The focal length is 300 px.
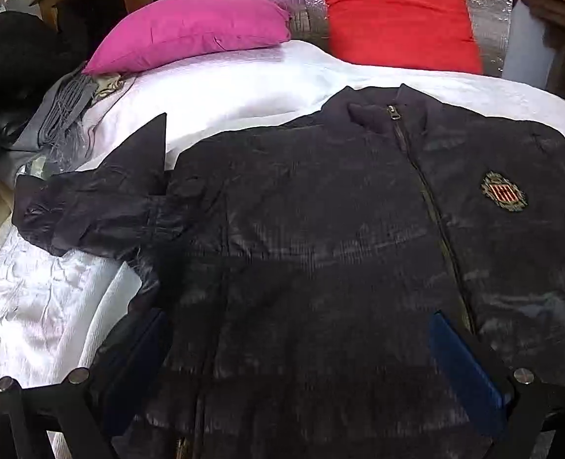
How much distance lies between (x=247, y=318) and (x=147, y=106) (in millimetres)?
471

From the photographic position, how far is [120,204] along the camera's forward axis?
0.701 ft

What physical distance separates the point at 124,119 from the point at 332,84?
39.4cm

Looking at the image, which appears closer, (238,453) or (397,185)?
(238,453)

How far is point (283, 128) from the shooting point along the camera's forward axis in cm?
35.9

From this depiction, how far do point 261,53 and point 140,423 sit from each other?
1.780ft

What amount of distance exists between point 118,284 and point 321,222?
0.586 ft

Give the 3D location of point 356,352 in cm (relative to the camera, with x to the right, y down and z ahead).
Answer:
(4.2, 7.1, 15.9)

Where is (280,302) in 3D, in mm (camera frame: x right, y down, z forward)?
(-2, 48, 193)

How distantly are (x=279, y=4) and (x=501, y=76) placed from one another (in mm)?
777

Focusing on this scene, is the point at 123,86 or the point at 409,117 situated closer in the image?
the point at 409,117

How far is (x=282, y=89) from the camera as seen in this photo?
17.99 inches

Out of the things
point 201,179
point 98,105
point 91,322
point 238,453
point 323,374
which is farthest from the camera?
point 98,105

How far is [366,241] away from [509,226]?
0.124 meters

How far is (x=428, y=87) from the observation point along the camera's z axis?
1.434 feet

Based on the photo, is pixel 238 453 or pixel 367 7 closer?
pixel 238 453

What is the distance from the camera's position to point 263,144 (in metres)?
0.328

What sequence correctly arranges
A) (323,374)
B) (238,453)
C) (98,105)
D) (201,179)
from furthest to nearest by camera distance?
(98,105) > (201,179) > (323,374) > (238,453)

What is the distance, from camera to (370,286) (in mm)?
189

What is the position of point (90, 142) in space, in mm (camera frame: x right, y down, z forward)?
(-379, -167, 489)

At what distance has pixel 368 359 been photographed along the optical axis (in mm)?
154

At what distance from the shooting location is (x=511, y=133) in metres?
0.276

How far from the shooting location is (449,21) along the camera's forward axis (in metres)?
0.542
